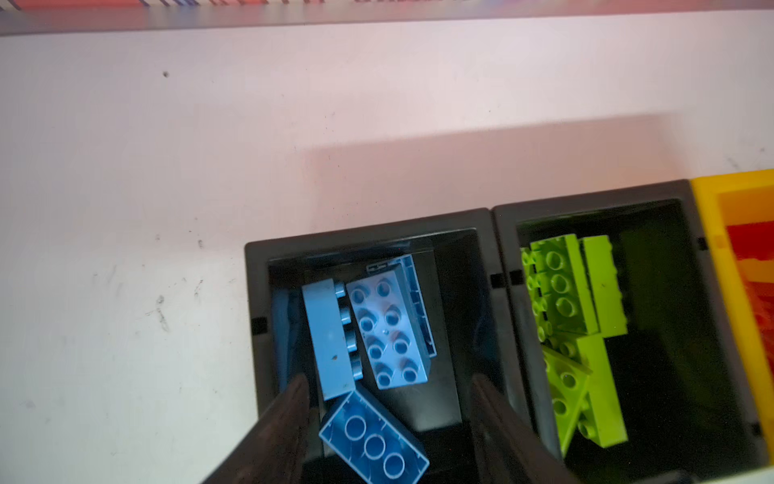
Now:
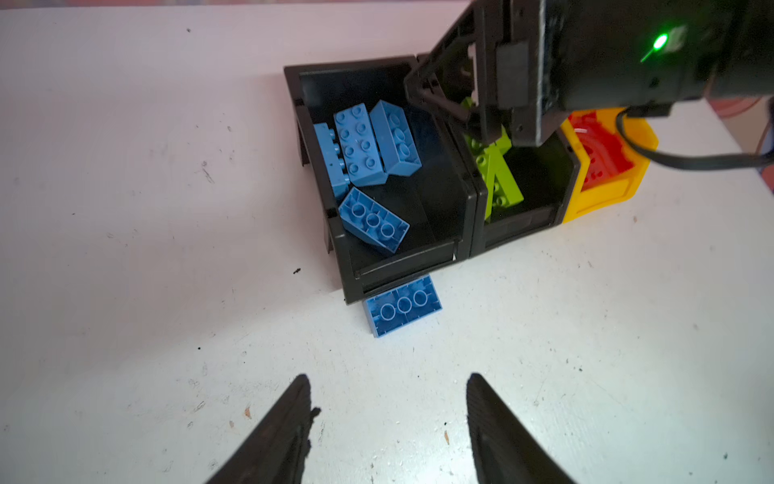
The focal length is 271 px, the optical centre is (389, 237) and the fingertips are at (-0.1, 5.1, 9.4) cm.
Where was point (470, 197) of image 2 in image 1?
out of view
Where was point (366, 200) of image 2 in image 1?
[370, 413]
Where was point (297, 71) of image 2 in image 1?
[265, 256]
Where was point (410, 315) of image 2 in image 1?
out of view
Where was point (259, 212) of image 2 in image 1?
[224, 384]
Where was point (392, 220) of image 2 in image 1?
[405, 452]
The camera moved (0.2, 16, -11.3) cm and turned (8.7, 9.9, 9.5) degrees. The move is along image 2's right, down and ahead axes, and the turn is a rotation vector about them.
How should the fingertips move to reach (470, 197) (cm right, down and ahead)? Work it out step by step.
In image 1: out of view, so can't triangulate
Estimated depth ≈ 21.7 cm
Right of the camera ≈ 6.5 cm
Down from the camera ≈ -3.0 cm
From the fingertips = (right, down, depth) - fingertips = (6.5, -3.0, 21.7) - (-0.1, 5.1, 9.4) = (6.6, -8.1, 12.3) cm
Would the fingertips close on that exact spot? no
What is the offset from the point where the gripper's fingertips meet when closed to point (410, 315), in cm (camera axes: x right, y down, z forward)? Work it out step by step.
In image 1: out of view, so can't triangulate
Estimated depth ≈ 23.9 cm
Right of the camera ≈ 1.9 cm
Down from the camera ≈ 6.4 cm
From the fingertips = (right, down, depth) - fingertips = (1.9, 6.4, 23.9) - (-0.1, 5.1, 9.4) = (2.0, 1.3, 14.5) cm
Would the fingertips close on that exact spot? no
